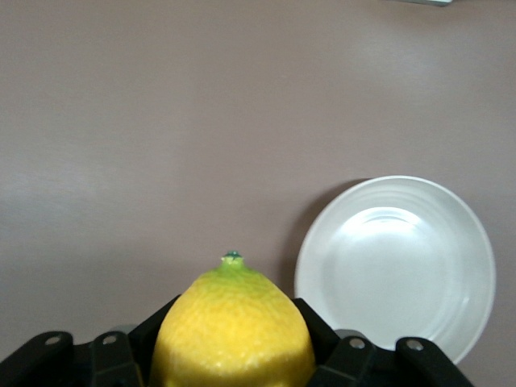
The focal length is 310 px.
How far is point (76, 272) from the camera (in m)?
0.28
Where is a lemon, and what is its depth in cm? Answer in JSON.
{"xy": [234, 330], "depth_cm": 10.3}
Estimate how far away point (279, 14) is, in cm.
30.2
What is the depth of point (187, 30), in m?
0.29
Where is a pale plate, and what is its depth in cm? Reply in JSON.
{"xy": [397, 261], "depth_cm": 30.7}
